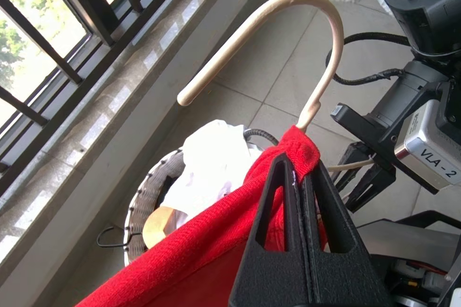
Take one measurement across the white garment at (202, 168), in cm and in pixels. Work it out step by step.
Physical size ≈ 20.1 cm
Edge pixels: (165, 195), (245, 140)
Size in the image = √((245 − 165)² + (195 − 140)²) = 97 px
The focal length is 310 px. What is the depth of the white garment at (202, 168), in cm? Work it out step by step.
Depth = focal length × physical size / size in the image = 310 × 20.1 / 97 = 64.2 cm
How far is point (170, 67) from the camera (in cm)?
91.6
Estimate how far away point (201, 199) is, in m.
0.618
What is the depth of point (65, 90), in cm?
74.4
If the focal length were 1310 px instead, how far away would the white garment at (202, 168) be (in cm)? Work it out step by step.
Depth = focal length × physical size / size in the image = 1310 × 20.1 / 97 = 271.5 cm
